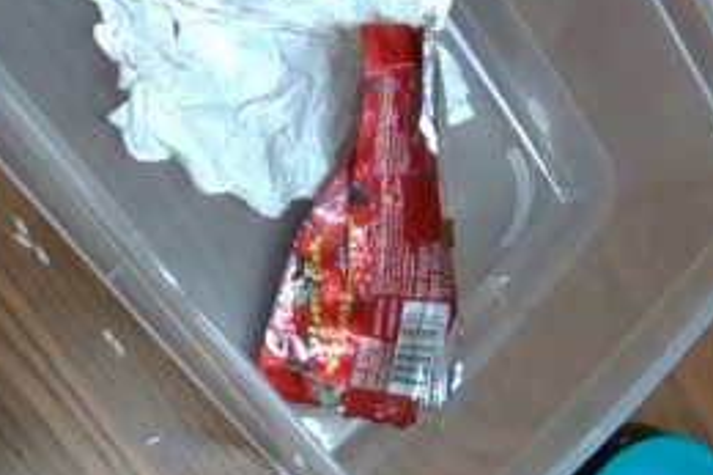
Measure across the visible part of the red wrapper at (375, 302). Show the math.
Actual size ≈ 10.7 cm
Edge pixels: (343, 414), (432, 105)
Size in the image = sqrt((432 - 343)^2 + (414 - 105)^2) = 322 px
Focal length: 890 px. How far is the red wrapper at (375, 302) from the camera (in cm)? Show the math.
Depth = focal length * actual size / size in the image = 890 * 10.7 / 322 = 29.6 cm
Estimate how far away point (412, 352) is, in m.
0.31
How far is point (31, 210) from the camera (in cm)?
29.8
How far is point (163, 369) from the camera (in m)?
0.32
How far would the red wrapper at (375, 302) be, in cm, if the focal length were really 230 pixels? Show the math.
Depth = focal length * actual size / size in the image = 230 * 10.7 / 322 = 7.6 cm
